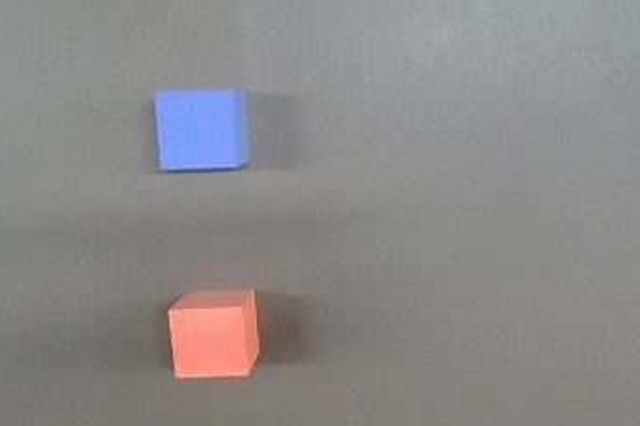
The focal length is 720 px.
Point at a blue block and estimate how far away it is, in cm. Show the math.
Pixel: (200, 123)
Edge pixels: (158, 131), (245, 127)
Span in pixels = √((245 - 158)² + (131 - 127)²) = 87 px
Physical span ≈ 6.7 cm
Depth = focal length × physical span / span in pixels = 720 × 6.7 / 87 = 55.4 cm
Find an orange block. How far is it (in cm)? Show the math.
Pixel: (213, 324)
Edge pixels: (172, 333), (257, 333)
Span in pixels = 257 - 172 = 85 px
Physical span ≈ 7.0 cm
Depth = focal length × physical span / span in pixels = 720 × 7.0 / 85 = 59.3 cm
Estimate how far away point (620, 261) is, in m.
0.638
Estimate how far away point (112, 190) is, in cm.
62.4
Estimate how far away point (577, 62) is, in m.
0.597
